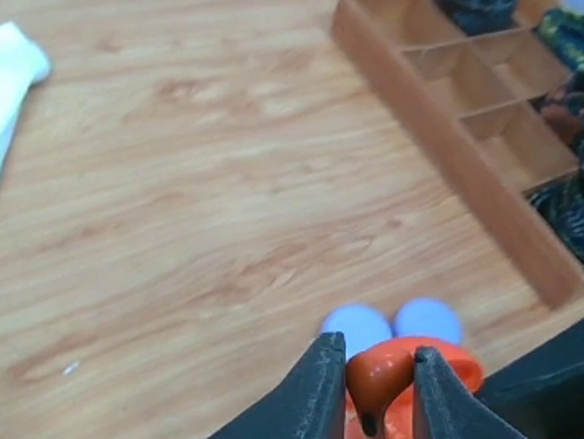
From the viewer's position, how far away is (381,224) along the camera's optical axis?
1.687ft

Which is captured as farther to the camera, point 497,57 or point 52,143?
point 497,57

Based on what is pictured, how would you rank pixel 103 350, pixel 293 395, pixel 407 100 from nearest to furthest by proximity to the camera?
pixel 293 395 < pixel 103 350 < pixel 407 100

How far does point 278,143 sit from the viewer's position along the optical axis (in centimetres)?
54.6

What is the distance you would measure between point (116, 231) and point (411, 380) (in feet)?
1.168

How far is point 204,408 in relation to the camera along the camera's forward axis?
0.395m

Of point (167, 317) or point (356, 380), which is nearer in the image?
point (356, 380)

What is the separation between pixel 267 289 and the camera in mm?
457

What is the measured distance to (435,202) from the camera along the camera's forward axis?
0.541m

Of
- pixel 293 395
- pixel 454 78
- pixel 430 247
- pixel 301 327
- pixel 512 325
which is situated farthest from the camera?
pixel 454 78

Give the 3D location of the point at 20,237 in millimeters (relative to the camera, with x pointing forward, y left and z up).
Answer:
(447, 175, -13)

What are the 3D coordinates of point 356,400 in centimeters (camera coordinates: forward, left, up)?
(13.8, -1.4, -3.9)

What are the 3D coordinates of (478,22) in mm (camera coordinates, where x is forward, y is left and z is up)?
(613, -178, 187)

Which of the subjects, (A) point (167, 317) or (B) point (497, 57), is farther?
(B) point (497, 57)

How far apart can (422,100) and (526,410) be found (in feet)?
1.272

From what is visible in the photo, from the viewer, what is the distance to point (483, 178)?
518 mm

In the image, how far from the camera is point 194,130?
0.537 meters

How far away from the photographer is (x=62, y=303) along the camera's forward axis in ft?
1.387

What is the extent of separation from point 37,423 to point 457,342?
0.266m

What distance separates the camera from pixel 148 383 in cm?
40.0

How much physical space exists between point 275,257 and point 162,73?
0.198 metres

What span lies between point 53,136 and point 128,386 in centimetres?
20.7

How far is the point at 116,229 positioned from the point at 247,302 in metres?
0.103
